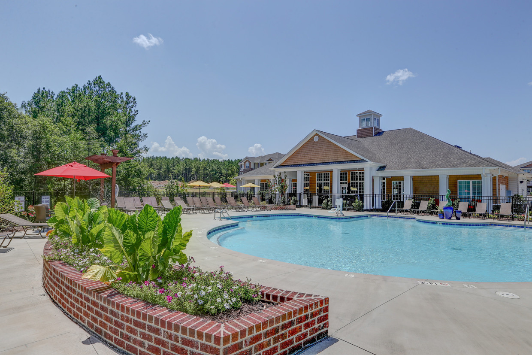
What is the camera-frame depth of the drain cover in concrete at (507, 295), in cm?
370.9
